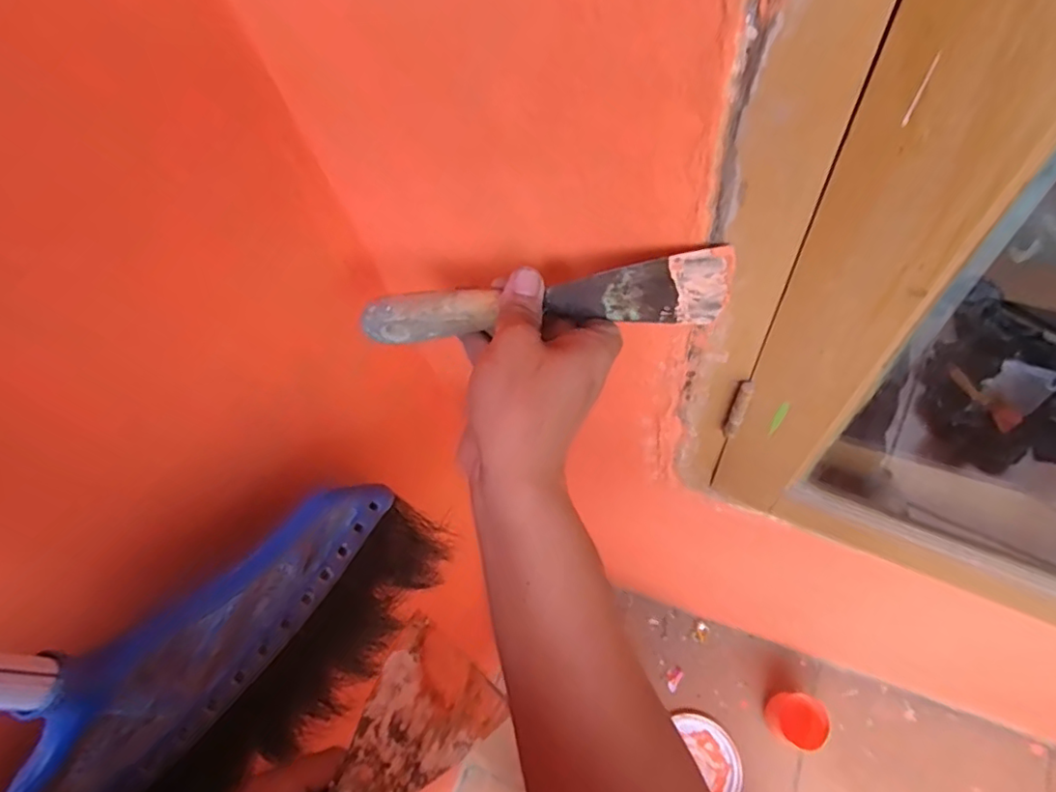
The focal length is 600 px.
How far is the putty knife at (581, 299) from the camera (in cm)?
33.4
